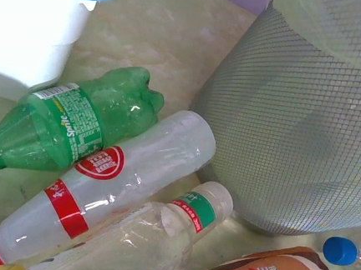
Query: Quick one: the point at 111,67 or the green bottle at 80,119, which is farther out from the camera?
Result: My answer is the point at 111,67.
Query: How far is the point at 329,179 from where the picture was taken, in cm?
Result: Around 22.5 centimeters.
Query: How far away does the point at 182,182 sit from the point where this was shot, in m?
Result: Its depth is about 0.328 meters.
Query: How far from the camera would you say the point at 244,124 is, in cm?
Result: It's about 27.7 centimeters away.
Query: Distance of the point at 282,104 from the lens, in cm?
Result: The camera is 24.1 centimeters from the point at 282,104.
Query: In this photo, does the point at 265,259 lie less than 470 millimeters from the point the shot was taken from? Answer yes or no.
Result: Yes.
